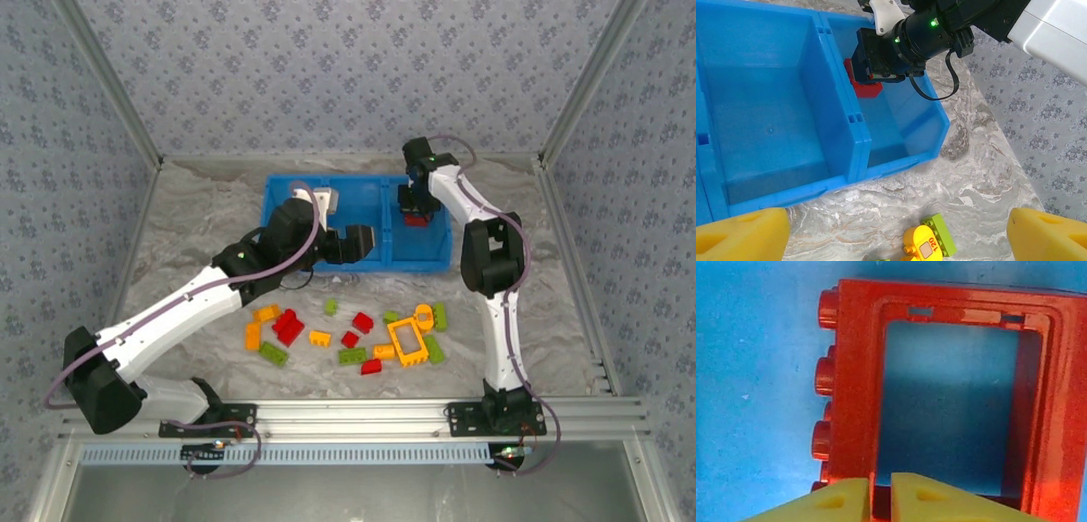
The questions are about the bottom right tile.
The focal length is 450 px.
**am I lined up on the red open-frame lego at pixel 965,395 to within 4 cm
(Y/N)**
Y

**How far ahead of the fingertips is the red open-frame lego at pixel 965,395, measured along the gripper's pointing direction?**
3.2 cm

